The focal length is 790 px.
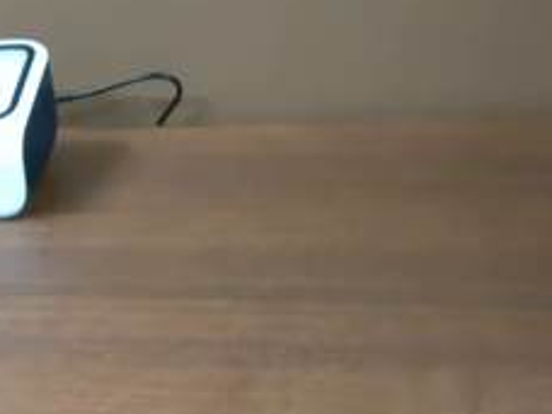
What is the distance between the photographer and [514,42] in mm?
598

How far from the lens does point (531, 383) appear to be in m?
0.369

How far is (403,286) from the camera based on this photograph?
434 millimetres

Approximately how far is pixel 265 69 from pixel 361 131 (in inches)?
3.55

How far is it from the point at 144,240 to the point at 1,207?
0.106 m

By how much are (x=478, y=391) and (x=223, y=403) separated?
11.3 centimetres

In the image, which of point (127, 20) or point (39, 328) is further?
point (127, 20)

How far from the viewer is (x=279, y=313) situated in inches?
16.45

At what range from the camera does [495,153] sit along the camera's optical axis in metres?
0.564

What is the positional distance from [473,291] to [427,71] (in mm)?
236

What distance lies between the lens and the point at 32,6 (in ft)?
1.945

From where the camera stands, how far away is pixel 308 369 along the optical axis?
0.381 metres

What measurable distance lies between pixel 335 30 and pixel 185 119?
142 mm

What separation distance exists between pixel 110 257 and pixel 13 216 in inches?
3.64

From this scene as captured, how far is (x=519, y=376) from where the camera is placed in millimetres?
373

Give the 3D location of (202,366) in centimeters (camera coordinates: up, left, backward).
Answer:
(-7.6, 3.7, -38.4)

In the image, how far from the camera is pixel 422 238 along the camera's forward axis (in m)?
0.474

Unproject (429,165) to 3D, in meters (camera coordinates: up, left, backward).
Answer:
(0.029, -0.104, -0.553)

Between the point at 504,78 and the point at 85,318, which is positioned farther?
the point at 504,78

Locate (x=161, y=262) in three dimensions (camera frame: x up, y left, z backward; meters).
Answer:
(-0.032, 0.068, -0.462)
